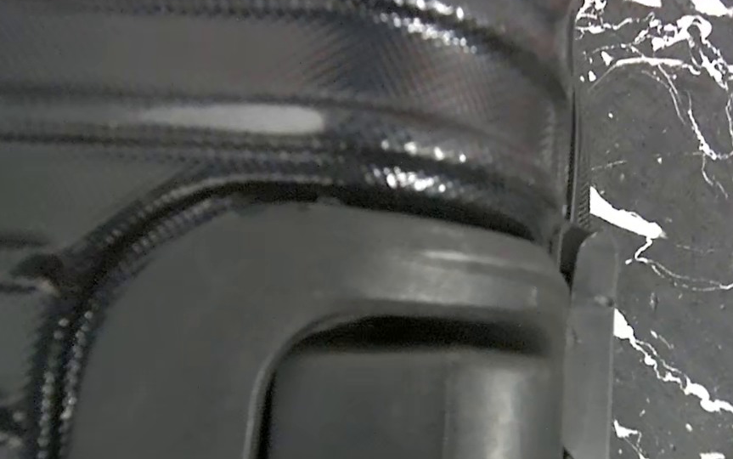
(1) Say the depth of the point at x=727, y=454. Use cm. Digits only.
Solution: 24.1
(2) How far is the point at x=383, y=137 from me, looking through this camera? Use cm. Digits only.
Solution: 7.5
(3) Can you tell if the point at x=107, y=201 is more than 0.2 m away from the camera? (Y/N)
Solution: N.
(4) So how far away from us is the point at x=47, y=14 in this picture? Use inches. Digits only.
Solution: 3.4
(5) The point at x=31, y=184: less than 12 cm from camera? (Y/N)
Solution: Y.
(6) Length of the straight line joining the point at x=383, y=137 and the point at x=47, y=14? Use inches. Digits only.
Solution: 1.9
